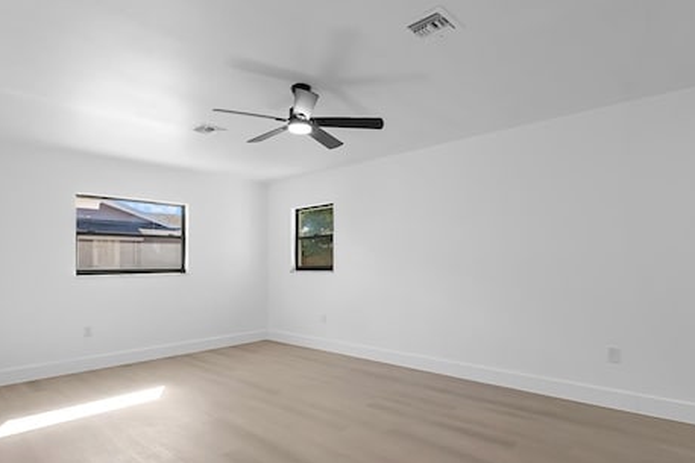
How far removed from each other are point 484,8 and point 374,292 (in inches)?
141

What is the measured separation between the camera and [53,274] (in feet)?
15.1

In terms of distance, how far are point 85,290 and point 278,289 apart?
8.50 ft

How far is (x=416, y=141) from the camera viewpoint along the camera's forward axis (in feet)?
15.2

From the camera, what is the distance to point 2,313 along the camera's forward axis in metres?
4.24

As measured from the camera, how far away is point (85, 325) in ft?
15.7

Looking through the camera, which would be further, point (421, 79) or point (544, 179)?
point (544, 179)

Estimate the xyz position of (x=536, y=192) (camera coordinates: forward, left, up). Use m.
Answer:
(4.03, -1.81, 0.37)

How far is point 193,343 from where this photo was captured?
5.65 m

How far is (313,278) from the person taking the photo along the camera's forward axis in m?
6.05

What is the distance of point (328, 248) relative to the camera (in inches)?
237

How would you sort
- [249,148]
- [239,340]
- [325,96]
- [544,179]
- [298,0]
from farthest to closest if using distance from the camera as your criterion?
[239,340]
[249,148]
[544,179]
[325,96]
[298,0]

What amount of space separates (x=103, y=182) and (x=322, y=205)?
273cm

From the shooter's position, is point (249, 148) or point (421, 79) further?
point (249, 148)

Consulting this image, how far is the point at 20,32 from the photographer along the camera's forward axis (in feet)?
8.06

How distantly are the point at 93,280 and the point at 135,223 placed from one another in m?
0.92

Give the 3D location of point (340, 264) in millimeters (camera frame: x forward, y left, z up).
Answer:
(5701, 94, -472)

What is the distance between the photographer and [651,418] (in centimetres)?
315

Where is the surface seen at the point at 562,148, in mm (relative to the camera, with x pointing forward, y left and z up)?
(3884, -1971, 754)

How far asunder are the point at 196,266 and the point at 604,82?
16.8 feet

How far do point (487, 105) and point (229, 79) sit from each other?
211cm

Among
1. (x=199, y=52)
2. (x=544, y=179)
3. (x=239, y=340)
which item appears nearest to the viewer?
(x=199, y=52)
